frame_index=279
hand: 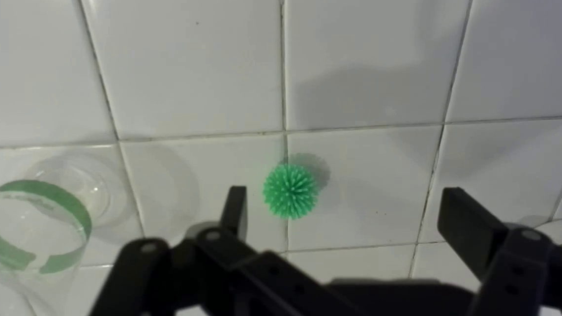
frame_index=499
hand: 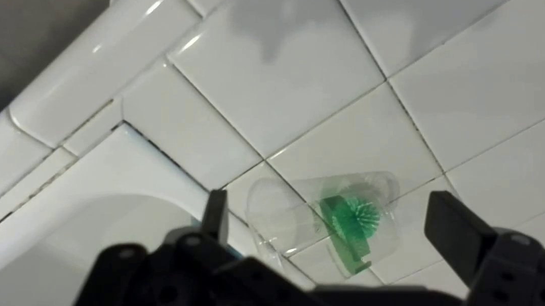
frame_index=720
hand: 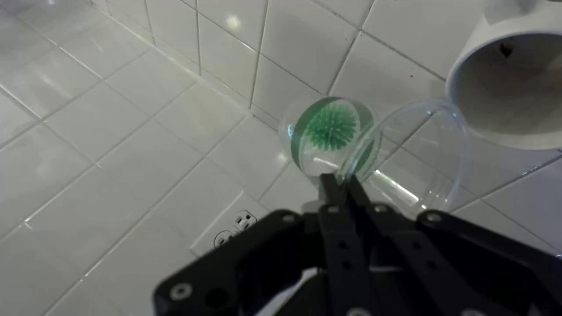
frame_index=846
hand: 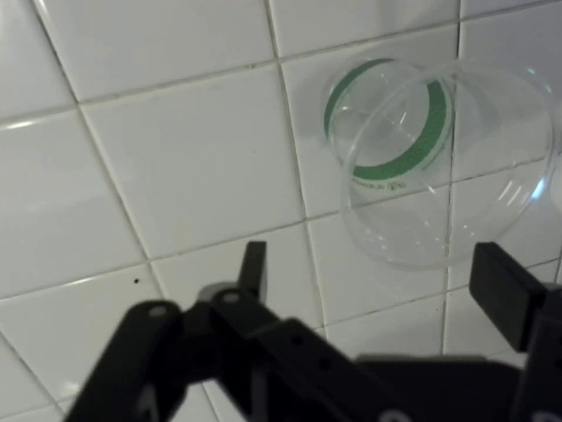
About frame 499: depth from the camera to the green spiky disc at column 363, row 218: 34 cm
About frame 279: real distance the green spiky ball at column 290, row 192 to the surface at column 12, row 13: 19 cm
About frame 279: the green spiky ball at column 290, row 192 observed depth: 25 cm
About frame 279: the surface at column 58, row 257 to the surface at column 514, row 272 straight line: 26 cm
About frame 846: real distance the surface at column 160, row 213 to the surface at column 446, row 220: 21 cm
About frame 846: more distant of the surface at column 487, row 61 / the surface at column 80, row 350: The surface at column 80, row 350
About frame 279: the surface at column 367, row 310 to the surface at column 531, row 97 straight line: 24 cm
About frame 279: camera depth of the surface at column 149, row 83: 22 cm
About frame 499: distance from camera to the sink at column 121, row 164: 29 cm
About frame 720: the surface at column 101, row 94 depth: 55 cm
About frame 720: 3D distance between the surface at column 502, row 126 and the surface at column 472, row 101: 3 cm
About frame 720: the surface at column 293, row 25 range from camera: 38 cm
